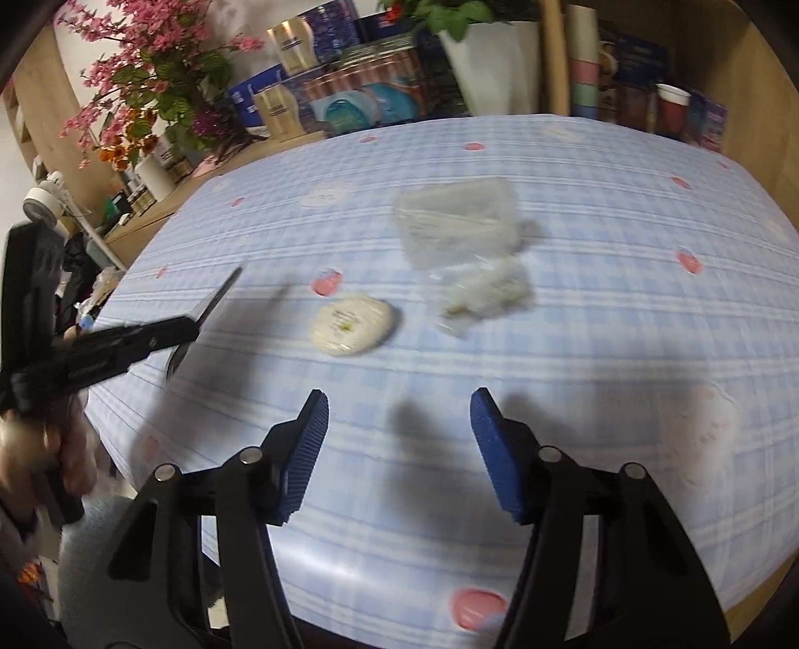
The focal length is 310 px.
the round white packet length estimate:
55 mm.
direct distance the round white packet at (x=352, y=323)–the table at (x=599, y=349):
147 mm.
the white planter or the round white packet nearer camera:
The round white packet.
